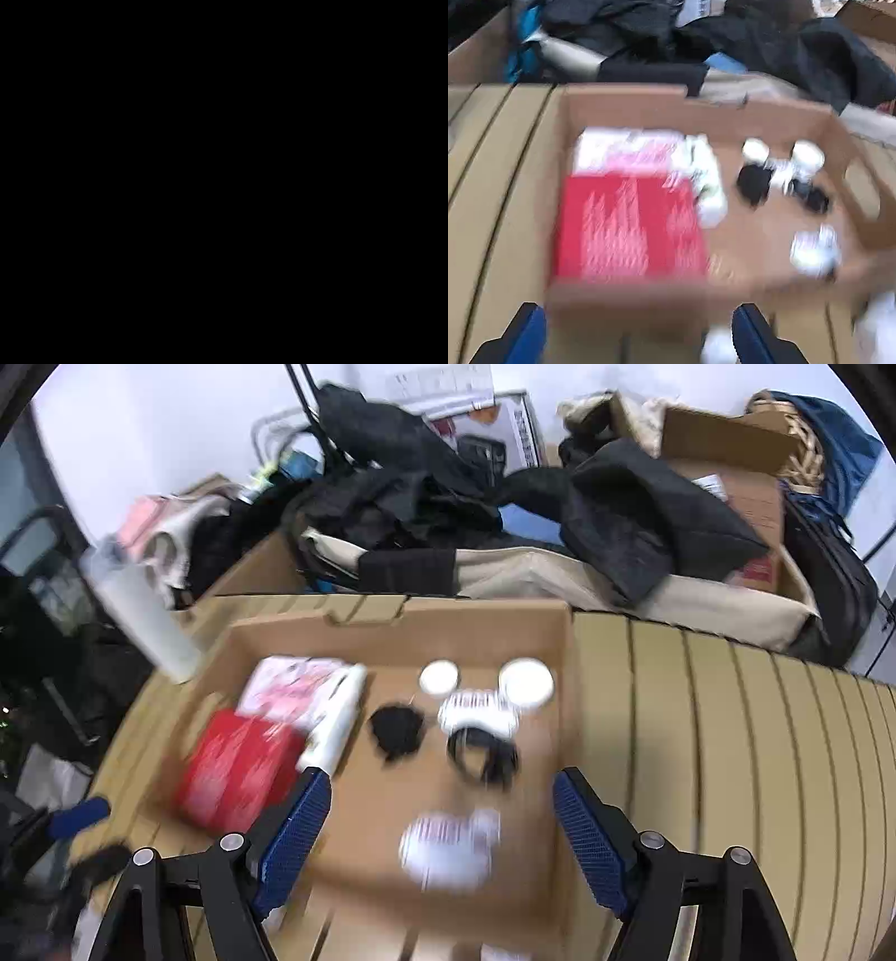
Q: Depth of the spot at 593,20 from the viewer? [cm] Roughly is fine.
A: 51
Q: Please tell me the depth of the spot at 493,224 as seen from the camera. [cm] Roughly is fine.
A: 26
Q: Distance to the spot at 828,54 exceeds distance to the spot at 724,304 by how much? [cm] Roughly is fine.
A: 26
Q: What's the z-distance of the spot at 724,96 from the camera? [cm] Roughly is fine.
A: 50
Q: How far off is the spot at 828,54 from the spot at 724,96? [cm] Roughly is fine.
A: 18
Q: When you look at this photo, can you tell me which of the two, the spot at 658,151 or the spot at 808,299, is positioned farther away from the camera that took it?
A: spot at 658,151
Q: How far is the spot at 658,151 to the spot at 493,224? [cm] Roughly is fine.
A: 17
